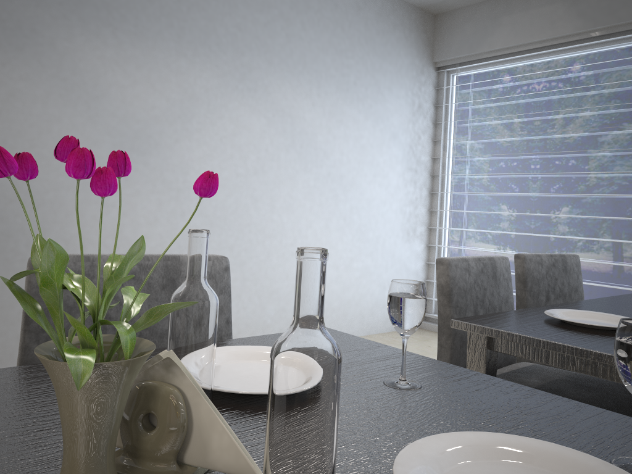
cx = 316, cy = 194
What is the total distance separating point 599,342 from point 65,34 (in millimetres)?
2494

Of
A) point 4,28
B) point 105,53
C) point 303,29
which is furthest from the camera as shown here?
point 303,29

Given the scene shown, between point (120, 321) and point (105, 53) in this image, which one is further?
point (105, 53)

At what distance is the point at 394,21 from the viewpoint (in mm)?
4067

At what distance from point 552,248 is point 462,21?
5.99ft

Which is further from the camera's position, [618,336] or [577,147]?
[577,147]

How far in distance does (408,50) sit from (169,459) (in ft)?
13.3

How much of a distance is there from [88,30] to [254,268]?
1570 mm

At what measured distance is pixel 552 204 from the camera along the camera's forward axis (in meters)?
3.73

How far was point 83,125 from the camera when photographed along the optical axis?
103 inches

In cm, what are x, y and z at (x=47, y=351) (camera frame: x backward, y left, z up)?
(-41, 20, -12)

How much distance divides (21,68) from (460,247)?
126 inches

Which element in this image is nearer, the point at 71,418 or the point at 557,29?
the point at 71,418

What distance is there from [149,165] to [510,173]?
101 inches

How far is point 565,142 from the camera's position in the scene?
3696 mm

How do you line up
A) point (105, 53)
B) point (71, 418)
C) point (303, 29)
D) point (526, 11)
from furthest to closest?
point (526, 11), point (303, 29), point (105, 53), point (71, 418)

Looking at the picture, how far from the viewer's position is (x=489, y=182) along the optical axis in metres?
4.11

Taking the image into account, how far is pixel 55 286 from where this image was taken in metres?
0.39

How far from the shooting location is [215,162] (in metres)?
3.08

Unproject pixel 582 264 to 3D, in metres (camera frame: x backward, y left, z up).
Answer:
(-3.55, -1.74, -0.46)

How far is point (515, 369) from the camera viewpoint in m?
1.51

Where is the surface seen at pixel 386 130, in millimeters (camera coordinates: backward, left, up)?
(-4029, -522, 469)

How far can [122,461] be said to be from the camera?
1.48 ft
